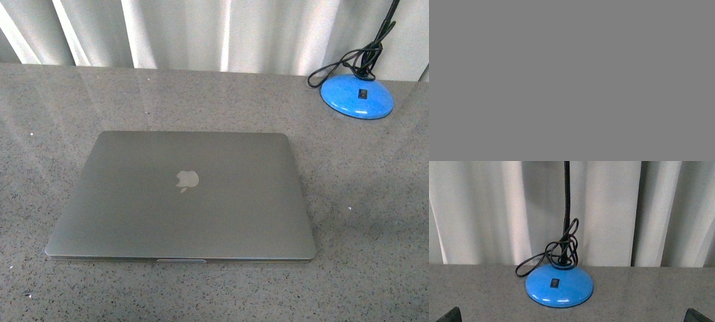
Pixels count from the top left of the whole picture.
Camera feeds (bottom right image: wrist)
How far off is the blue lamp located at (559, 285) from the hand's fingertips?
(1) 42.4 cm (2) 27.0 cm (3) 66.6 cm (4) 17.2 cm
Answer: (1)
